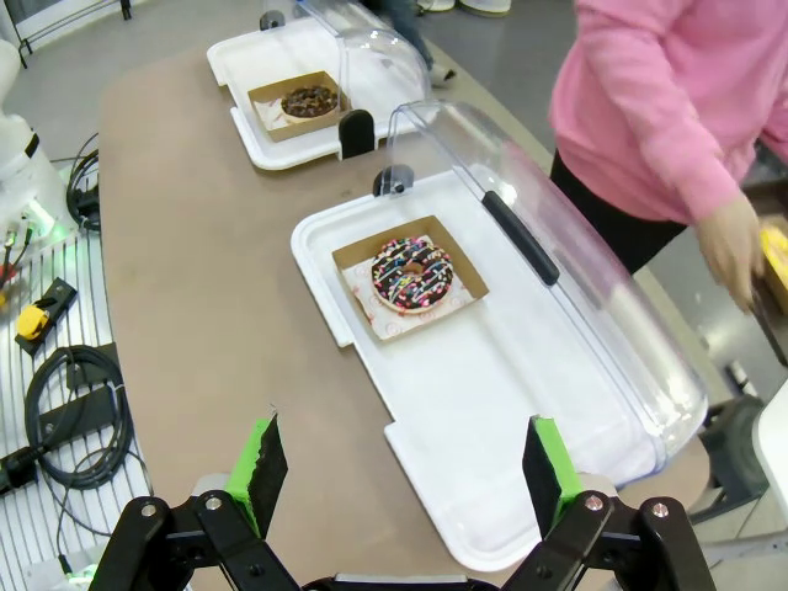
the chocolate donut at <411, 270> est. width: 8.9 cm
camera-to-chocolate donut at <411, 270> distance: 50.4 cm
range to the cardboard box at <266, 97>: 68.8 cm
